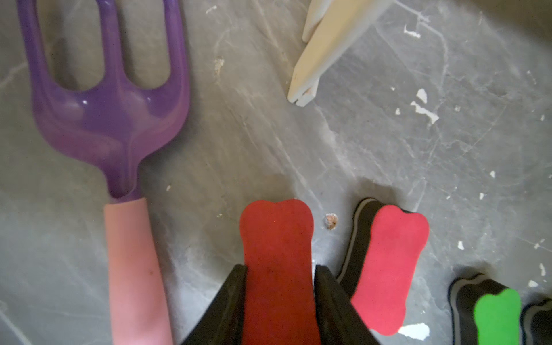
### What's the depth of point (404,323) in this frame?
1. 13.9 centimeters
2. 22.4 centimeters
1

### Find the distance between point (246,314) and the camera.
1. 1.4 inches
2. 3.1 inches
2

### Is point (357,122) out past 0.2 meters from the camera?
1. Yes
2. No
2

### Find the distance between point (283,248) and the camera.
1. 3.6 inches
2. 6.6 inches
1

